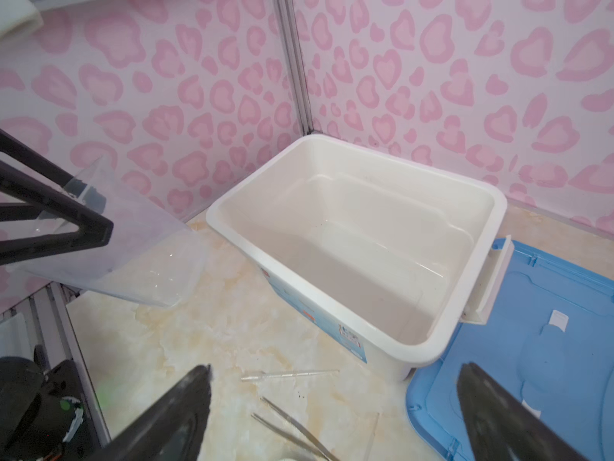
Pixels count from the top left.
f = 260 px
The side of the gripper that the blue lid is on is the right.
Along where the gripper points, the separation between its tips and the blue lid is 0.141 metres.
